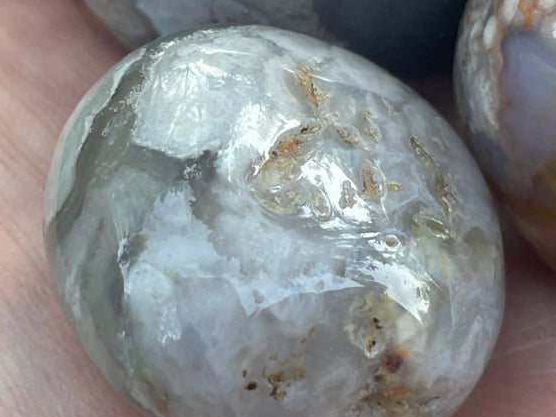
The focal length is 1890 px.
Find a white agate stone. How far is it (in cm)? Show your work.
Position in the image: (273, 247)
Endpoints: (82, 103), (467, 391)
Size in pixels = √((467 - 82)² + (391 - 103)²) = 481 px
Physical size ≈ 3.0 cm
Distance from the camera = focal length × physical size / size in pixels = 1890 × 3.0 / 481 = 11.8 cm
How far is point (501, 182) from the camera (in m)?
0.131
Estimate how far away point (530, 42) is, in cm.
12.4
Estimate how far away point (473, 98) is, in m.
0.129
